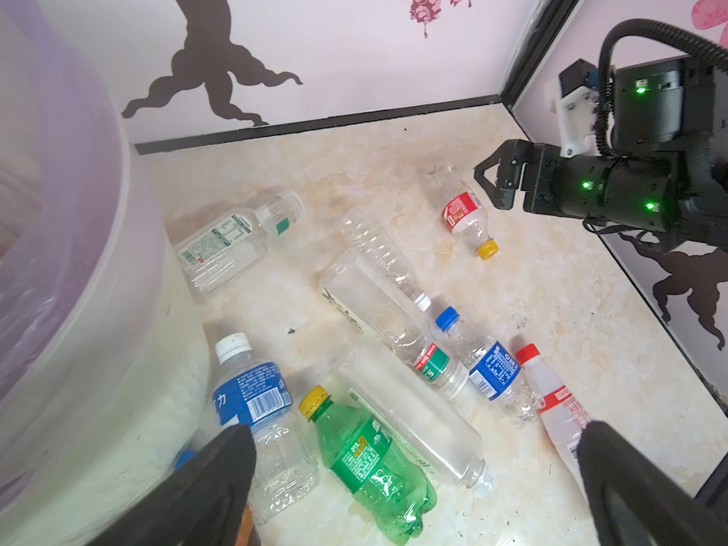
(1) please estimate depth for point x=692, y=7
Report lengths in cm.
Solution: 42
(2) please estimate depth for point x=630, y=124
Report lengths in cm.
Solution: 24
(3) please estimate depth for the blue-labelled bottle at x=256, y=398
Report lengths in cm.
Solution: 35
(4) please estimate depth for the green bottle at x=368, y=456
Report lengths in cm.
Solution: 34
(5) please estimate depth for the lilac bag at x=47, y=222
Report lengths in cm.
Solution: 14
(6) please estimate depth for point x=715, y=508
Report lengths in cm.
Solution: 43
